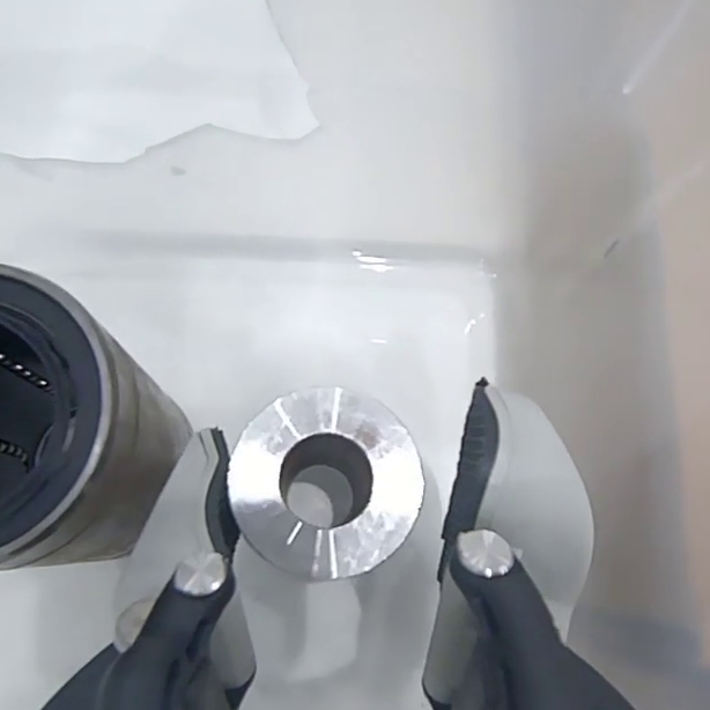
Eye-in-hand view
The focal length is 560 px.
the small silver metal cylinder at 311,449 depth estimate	11.2 cm
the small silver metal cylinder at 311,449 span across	3.7 cm
